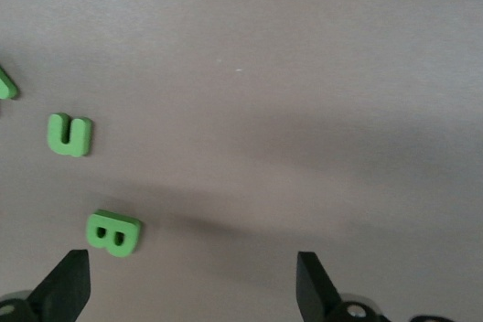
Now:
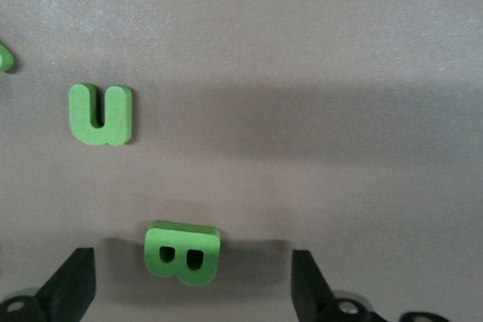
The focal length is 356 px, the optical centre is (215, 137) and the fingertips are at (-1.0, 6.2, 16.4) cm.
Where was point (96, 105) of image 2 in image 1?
[66, 128]
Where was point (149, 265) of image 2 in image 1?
[89, 238]
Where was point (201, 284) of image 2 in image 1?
[123, 255]
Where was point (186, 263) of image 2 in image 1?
[113, 240]
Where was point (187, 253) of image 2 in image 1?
[114, 233]
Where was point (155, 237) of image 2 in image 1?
[95, 220]
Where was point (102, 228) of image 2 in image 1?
[63, 209]
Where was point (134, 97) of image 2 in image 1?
[92, 126]
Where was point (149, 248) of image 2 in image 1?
[90, 226]
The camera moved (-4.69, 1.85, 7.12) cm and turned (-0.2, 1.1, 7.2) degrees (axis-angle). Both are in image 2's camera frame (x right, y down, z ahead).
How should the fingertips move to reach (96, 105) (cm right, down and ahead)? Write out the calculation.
Match in image 1: (66, 128)
Lens distortion: small
Corrected for the turn = (66, 128) rotated by (0.2, -1.1, -7.2) degrees = (58, 146)
Parallax in y = 146 - 105 = 41 px
Pixels from centre = 146 - 137 = 9 px
Depth = (focal length * move down - pixels from centre * move ahead) / parallax = (356 * 1.85 - 9 * 7.12) / 41 = (658.6 - 64.08) / 41 = 594.52 / 41 = 14.5 cm
Right of the camera = (x - centre x) * depth / focal length = (96 - 215) * 14.5 / 356 = -4.8 cm
Down from the camera = (y - centre y) * depth / focal length = (105 - 137) * 14.5 / 356 = -1.3 cm
From the fingertips = (right, down, depth) - fingertips = (-4.8, -1.3, 14.5) - (-1.0, 6.2, 16.4) = (-3.8, -7.5, -1.9) cm
If I closed now, would that point be between the fingertips? no
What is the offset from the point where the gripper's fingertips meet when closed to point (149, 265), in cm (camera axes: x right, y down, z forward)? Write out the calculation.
Match in image 1: (89, 238)
Lens distortion: small
Corrected for the turn = (89, 238) rotated by (0.2, -1.1, -7.2) degrees = (95, 253)
Parallax in x = 95 - 149 = -54 px
Pixels from centre = 95 - 215 = -120 px
Depth = (focal length * move right - pixels from centre * move ahead) / parallax = (356 * (-4.69) - (-120) * 7.12) / (-54) = (-1669.64 - (-854.4)) / (-54) = -815.24 / (-54) = 15.1 cm
Right of the camera = (x - centre x) * depth / focal length = (149 - 215) * 15.1 / 356 = -2.8 cm
Down from the camera = (y - centre y) * depth / focal length = (265 - 137) * 15.1 / 356 = 5.4 cm
From the fingertips = (right, down, depth) - fingertips = (-2.8, 5.4, 15.1) - (-1.0, 6.2, 16.4) = (-1.8, -0.8, -1.3) cm
If I closed now, would that point be between the fingertips? yes
